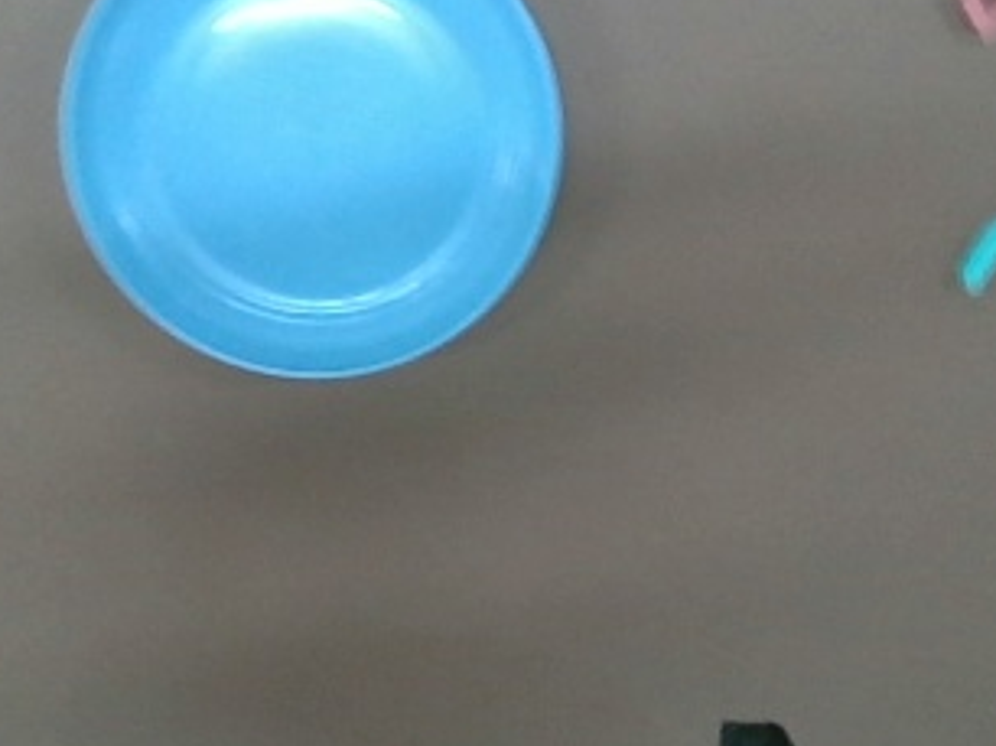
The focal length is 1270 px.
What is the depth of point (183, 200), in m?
0.528
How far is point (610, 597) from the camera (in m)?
0.581
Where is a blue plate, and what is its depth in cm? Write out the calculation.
Pixel: (314, 135)
Endpoints: (60, 133), (564, 133)
Apparent size = 564 − 60 = 504 px
Physical size ≈ 20.1 cm
Distance from the camera = focal length × physical size ÷ apparent size = 1270 × 20.1 ÷ 504 = 50.6 cm
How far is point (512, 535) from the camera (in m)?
0.572
